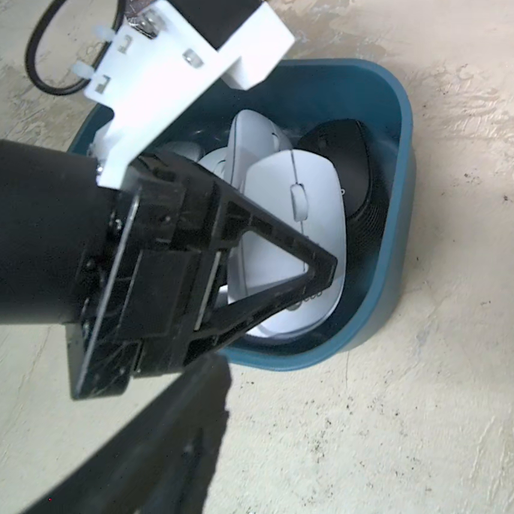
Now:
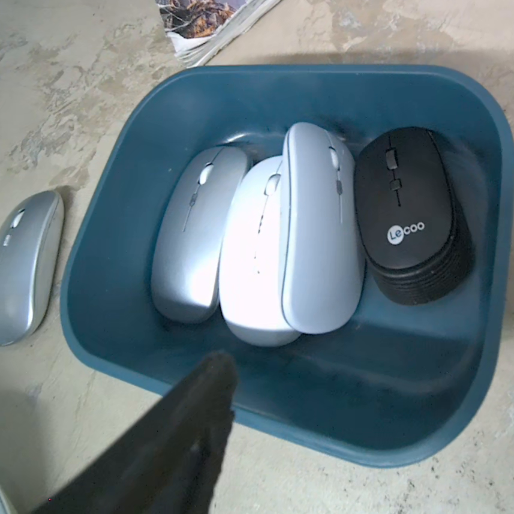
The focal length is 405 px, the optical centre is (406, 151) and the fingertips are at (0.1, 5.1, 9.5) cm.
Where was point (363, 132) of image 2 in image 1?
[304, 126]
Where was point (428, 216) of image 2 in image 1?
[348, 185]
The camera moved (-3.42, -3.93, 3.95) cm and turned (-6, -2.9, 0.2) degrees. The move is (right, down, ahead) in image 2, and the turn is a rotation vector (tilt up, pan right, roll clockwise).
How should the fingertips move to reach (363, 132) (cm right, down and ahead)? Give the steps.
Same point in image 1: (304, 126)
Lens distortion: small
With the camera's turn undone = (304, 126) rotated by (6, 2.9, -0.2) degrees = (324, 84)
Disparity in y = 84 - 132 = -48 px
Pixels from centre = 84 - 151 = -67 px
Depth = (focal length · move down - pixels from centre · move ahead) / disparity = (405 · (-3.93) - (-67) · 3.95) / (-48) = (-1591.65 - (-264.65)) / (-48) = -1327 / (-48) = 27.6 cm
Right of the camera = (x - centre x) · depth / focal length = (363 - 406) · 27.6 / 405 = -2.9 cm
Down from the camera = (y - centre y) · depth / focal length = (132 - 151) · 27.6 / 405 = -1.3 cm
Offset = (right, down, depth) - fingertips = (-2.9, -1.3, 27.6) - (0.1, 5.1, 9.5) = (-3.0, -6.4, 18.1) cm
Is that point where the fingertips would close? no
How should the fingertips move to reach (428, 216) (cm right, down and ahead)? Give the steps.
Same point in image 1: (348, 185)
Lens distortion: small
With the camera's turn undone = (348, 185) rotated by (6, 2.9, -0.2) degrees = (369, 143)
Disparity in y = 143 - 216 = -73 px
Pixels from centre = 143 - 151 = -8 px
Depth = (focal length · move down - pixels from centre · move ahead) / disparity = (405 · (-3.93) - (-8) · 3.95) / (-73) = (-1591.65 - (-31.6)) / (-73) = -1560.05 / (-73) = 21.4 cm
Right of the camera ≈ 1.2 cm
Down from the camera ≈ 3.2 cm
Offset = (right, down, depth) - fingertips = (1.2, 3.2, 21.4) - (0.1, 5.1, 9.5) = (1.1, -1.9, 11.9) cm
Is that point where the fingertips would close? no
